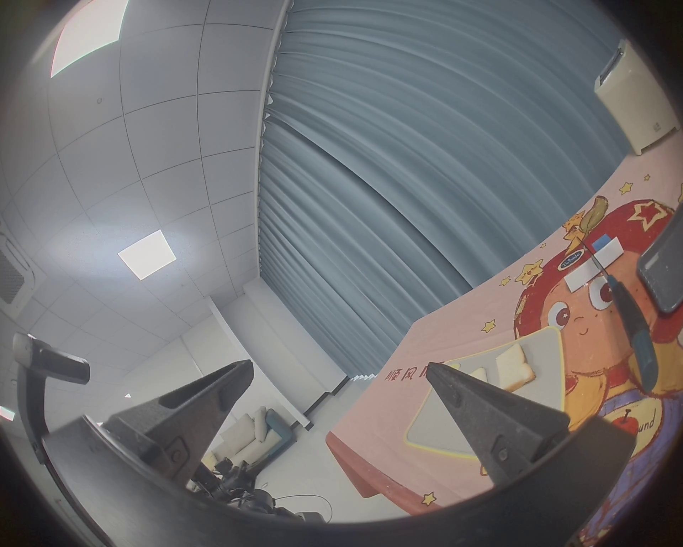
The distance of the surface at (313, 362) from the surface at (389, 308) is about 2.41 metres.
Measured in 3D, the distance from the surface at (249, 413) to the surface at (412, 250) is 3.76 metres.
Looking at the surface at (280, 245) and the surface at (389, 308), the one further back is the surface at (280, 245).
